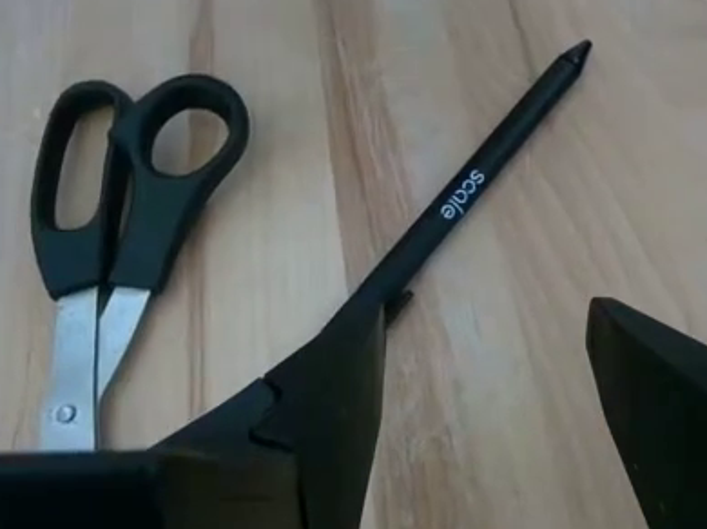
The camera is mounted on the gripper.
Query: In gripper-forward terms, how far away is the black pen at 468,192 from the tips?
Result: 2.9 in
Query: how far do the fingers have to go forward to get to the scissors at 106,238
Result: 2.6 in
Query: Is the tool tip left of the scissors at 106,238?
Result: No
